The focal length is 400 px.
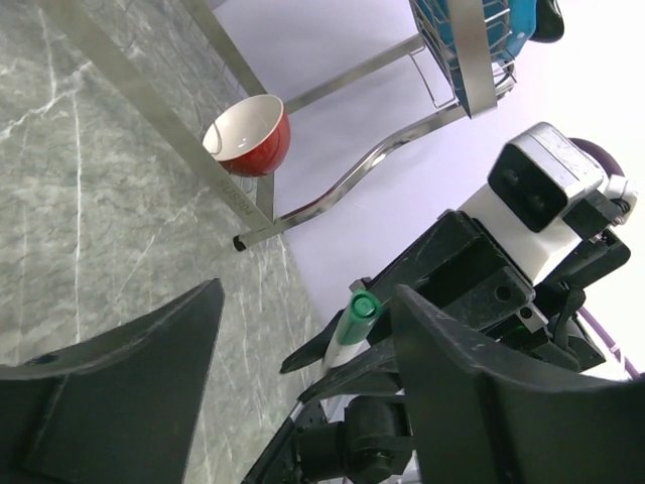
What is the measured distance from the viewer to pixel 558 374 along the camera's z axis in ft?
0.232

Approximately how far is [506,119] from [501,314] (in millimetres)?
571

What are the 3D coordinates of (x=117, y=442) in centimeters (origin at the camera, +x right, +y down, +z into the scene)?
(-3.8, 3.7, 7.3)

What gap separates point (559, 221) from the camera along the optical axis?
19.8 centimetres

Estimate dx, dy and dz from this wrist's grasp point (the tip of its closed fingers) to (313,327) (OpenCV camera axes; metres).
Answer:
(-0.007, 0.128, 0.549)

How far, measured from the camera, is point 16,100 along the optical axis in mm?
311

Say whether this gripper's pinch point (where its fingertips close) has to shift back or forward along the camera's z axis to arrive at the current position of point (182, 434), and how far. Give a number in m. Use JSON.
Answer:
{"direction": "back", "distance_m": 0.041}

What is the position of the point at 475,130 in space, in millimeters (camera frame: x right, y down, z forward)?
(264, -195, 673)

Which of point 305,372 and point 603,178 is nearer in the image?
point 603,178

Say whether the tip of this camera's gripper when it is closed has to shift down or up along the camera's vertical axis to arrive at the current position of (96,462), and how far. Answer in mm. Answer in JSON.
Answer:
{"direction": "down", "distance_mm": 21}

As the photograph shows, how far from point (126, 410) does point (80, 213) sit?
0.308m

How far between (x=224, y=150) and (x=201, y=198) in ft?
0.225

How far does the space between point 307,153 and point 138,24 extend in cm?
34.3

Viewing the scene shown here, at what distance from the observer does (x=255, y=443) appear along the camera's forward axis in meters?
0.435

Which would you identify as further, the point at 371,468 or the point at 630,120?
the point at 630,120

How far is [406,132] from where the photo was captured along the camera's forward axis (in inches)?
19.71

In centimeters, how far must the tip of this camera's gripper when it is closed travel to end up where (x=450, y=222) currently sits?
10.1

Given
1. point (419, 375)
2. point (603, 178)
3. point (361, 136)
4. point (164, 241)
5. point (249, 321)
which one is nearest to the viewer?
point (419, 375)

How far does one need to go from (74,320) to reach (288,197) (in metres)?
0.520

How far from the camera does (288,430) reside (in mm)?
496

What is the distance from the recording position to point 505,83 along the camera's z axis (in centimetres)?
46.2

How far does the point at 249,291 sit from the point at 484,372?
48.5 cm

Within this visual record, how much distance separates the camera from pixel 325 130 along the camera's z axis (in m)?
0.742

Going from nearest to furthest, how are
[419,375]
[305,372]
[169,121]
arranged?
[419,375]
[169,121]
[305,372]

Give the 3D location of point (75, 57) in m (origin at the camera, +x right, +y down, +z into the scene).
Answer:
(-0.245, -0.185, 0.388)

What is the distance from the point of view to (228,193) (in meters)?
0.468

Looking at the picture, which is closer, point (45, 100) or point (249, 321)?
point (45, 100)
